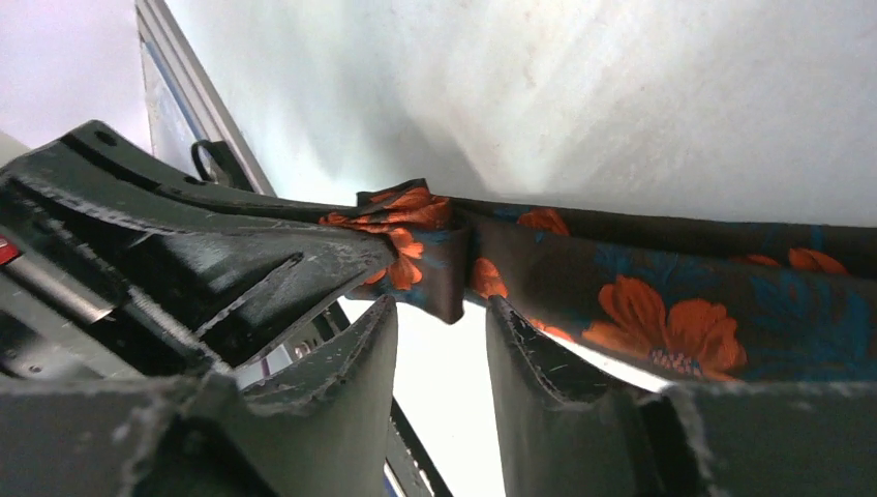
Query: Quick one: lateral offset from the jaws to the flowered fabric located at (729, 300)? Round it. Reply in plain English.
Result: For the flowered fabric: 7 cm right.
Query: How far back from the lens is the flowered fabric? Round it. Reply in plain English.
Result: The flowered fabric sits about 10 cm away.
